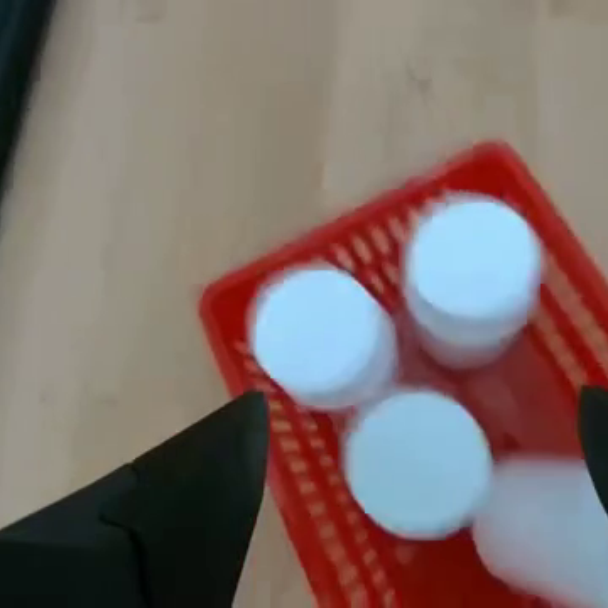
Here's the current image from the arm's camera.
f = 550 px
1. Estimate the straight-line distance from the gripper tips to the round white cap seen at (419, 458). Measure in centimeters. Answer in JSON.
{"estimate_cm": 2.9}
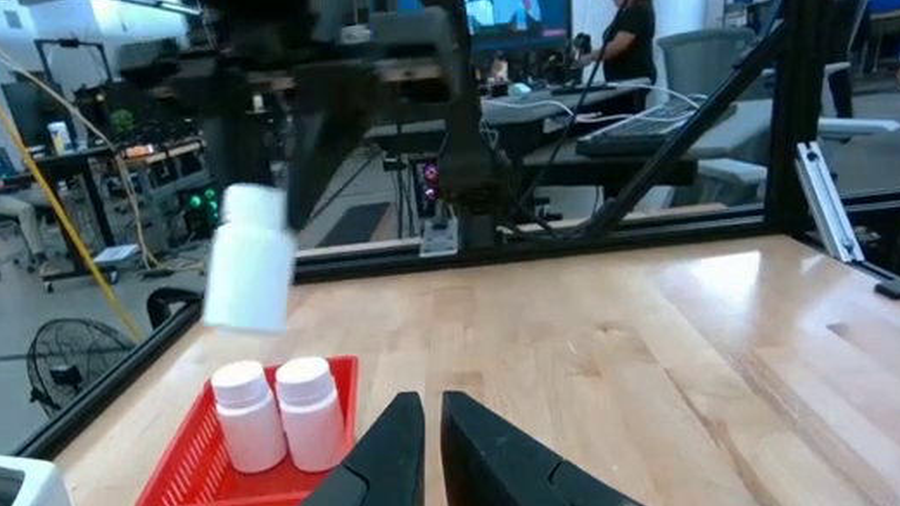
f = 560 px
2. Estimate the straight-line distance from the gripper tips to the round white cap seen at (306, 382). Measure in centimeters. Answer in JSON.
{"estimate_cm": 25.5}
